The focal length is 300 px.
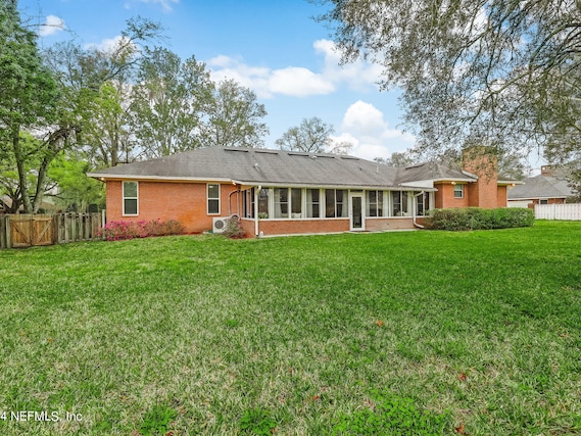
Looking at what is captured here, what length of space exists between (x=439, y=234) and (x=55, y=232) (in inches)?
654

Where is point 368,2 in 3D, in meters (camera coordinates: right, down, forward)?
(1.38, -3.81, 5.22)

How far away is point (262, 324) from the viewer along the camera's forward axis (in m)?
3.82

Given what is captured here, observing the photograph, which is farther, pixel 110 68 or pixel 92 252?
pixel 110 68

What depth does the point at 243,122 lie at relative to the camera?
2866cm

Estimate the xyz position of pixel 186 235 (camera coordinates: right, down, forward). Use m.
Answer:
(-5.12, 0.85, 14.71)

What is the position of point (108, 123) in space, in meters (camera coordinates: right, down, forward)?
(-13.52, -7.07, 22.35)

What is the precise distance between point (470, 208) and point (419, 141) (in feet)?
42.2

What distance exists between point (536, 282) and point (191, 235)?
1318 cm

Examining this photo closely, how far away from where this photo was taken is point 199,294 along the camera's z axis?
16.9ft

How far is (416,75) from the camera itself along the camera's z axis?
5.92 m

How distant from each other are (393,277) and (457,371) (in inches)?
136

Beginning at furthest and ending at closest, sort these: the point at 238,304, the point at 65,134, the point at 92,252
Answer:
the point at 65,134 > the point at 92,252 > the point at 238,304

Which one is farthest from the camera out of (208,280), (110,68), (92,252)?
(110,68)

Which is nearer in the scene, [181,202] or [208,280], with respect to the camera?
[208,280]

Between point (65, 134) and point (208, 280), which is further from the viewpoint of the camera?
point (65, 134)

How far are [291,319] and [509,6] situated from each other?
21.4ft

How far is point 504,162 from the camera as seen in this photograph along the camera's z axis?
7.03m

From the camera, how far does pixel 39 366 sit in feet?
9.46

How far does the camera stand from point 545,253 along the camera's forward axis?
322 inches

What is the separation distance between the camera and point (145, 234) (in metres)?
14.2

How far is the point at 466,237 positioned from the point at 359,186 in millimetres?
5631

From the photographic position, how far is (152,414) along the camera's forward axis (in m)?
2.18
